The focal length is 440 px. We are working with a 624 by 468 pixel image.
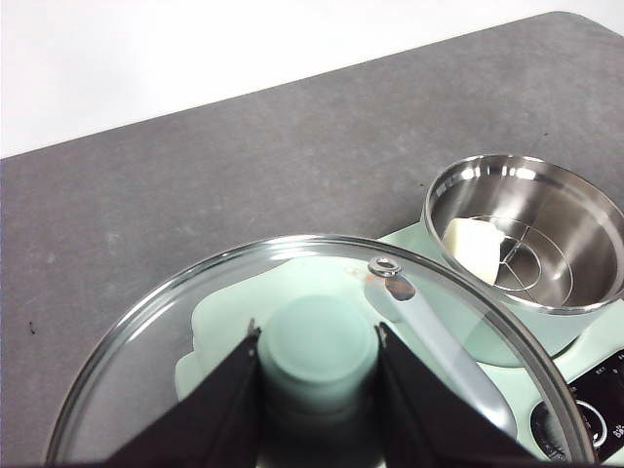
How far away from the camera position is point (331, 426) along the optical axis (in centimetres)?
10.8

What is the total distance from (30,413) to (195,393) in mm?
377

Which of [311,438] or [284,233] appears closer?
[311,438]

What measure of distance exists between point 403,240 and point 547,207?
0.13 meters

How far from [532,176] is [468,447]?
1.212 feet

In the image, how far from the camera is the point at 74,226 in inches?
19.74

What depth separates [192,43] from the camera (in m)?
0.59

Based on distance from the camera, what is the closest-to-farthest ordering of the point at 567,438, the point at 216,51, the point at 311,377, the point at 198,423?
the point at 198,423 → the point at 311,377 → the point at 567,438 → the point at 216,51

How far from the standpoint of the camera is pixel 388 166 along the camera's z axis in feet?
1.93

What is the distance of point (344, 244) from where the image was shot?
0.20 meters

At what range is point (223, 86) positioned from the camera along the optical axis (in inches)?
25.82

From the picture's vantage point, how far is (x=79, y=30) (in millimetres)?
512

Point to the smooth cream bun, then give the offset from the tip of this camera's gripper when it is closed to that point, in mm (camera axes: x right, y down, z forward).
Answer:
(475, 249), offset (122, -18, 226)

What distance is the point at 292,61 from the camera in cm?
68.7

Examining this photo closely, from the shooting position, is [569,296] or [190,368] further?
[569,296]

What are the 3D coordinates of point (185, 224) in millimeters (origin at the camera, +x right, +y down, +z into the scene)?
(-154, -11, 510)

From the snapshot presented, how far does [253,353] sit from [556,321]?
268 millimetres

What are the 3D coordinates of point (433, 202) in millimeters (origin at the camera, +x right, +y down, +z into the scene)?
(92, -26, 358)
